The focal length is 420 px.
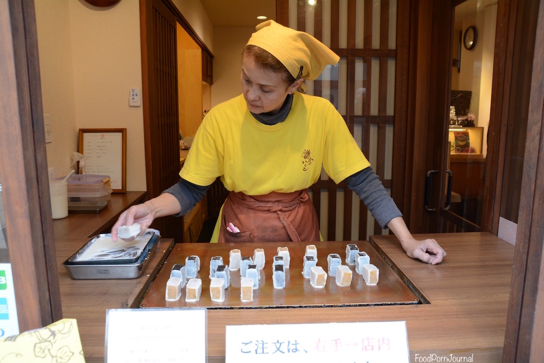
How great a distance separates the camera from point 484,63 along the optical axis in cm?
214

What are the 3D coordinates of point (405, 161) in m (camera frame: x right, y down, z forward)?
(0.89, -0.13, 2.77)

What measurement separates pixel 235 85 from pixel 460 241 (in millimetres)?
5809

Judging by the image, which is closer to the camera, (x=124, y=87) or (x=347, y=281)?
(x=347, y=281)

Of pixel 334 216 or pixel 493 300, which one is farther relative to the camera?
pixel 334 216

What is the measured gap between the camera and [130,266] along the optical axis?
111cm

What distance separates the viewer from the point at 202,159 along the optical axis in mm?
1574

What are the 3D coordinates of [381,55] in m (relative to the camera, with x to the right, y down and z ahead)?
(0.71, -0.81, 2.68)

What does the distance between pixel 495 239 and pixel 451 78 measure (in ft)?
3.93

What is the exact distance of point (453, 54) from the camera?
235cm

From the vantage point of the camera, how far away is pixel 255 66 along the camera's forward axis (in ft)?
4.33

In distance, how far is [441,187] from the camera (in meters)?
2.52

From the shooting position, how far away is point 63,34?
7.96 feet

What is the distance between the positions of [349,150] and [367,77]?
126 cm

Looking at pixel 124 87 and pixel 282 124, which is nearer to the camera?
pixel 282 124

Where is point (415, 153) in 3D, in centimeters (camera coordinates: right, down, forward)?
(91, -18, 264)

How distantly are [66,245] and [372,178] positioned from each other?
111cm

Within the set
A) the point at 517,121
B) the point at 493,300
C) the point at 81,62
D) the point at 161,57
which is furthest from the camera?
the point at 161,57

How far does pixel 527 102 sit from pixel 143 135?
2115 millimetres

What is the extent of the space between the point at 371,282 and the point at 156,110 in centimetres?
222

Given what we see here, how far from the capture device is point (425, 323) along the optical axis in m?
0.90

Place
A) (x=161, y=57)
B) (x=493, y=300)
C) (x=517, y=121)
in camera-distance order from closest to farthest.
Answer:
(x=493, y=300)
(x=517, y=121)
(x=161, y=57)

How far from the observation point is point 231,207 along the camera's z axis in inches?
68.1
